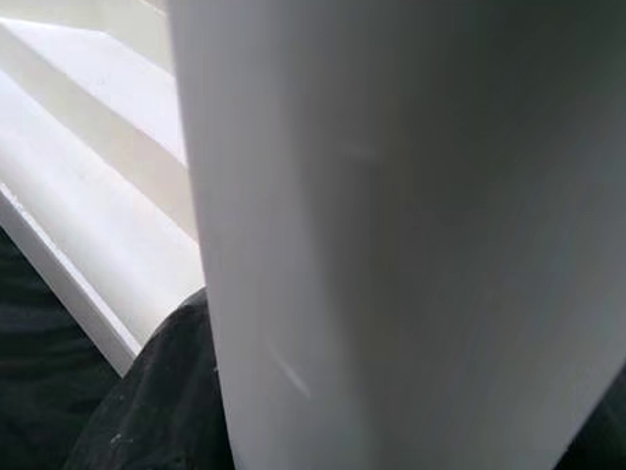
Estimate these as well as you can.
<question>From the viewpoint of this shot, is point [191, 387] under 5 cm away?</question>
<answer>nope</answer>
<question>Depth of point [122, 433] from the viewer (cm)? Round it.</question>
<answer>6 cm</answer>
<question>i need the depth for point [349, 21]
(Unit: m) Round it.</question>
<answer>0.05 m</answer>
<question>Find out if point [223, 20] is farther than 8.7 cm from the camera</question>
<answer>nope</answer>
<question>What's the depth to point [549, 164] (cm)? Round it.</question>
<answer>5 cm</answer>
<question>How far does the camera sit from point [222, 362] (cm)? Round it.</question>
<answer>6 cm</answer>
